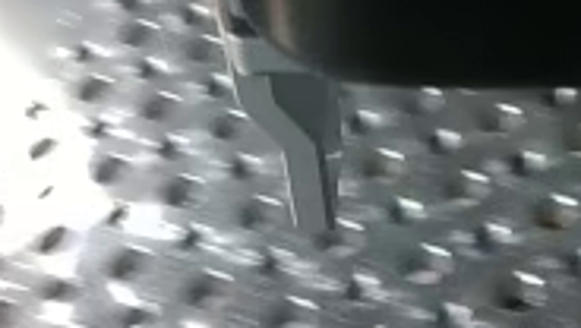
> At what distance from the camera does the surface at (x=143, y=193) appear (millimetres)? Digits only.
224
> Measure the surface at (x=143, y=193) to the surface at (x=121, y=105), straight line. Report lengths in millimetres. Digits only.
30
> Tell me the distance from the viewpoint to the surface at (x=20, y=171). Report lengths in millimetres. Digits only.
237
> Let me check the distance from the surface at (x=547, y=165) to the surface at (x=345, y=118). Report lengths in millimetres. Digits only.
49
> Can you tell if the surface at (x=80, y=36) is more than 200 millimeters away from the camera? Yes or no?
Yes.
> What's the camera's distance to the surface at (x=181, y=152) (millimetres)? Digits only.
229
